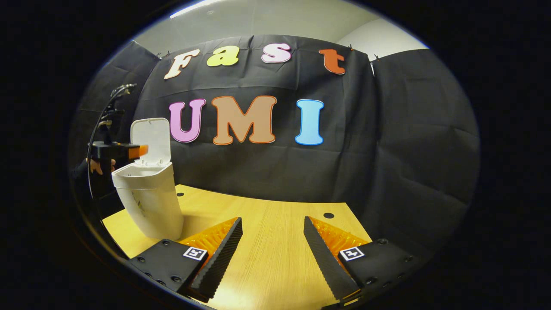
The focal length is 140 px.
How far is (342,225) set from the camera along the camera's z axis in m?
0.504

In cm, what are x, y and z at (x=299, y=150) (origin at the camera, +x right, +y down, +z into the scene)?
(15.2, -10.4, 72.2)

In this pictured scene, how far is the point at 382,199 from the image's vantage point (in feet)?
2.089

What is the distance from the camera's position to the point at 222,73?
2.105 ft

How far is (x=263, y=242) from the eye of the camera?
1.376ft

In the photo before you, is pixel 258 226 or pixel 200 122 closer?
pixel 258 226

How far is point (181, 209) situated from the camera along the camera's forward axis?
561 millimetres

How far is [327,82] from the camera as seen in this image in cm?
61.4

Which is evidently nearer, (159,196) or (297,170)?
(159,196)

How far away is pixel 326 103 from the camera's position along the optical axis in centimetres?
64.9

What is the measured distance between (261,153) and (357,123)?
579mm

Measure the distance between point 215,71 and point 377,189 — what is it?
130.3 centimetres

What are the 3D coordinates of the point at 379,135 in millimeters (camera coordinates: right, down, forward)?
(661, -224, 651)

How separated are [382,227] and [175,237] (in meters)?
1.053

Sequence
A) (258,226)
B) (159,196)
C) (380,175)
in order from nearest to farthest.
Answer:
(159,196), (258,226), (380,175)

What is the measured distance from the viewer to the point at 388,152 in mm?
607

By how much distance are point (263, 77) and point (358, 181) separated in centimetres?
87.5

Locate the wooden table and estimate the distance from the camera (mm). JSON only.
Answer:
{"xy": [275, 224], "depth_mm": 534}
